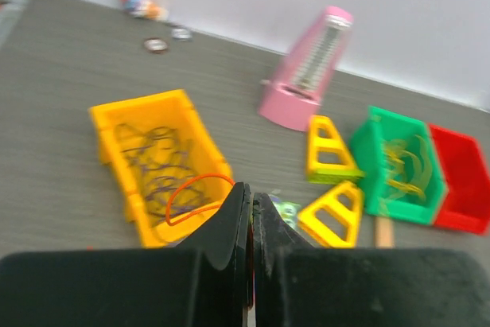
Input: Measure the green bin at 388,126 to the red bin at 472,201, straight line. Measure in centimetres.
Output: From the green bin at 388,126 to the red bin at 472,201 it is 20.6 centimetres.
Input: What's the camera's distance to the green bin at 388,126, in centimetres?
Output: From where the picture was taken, the green bin at 388,126 is about 61.3 centimetres away.
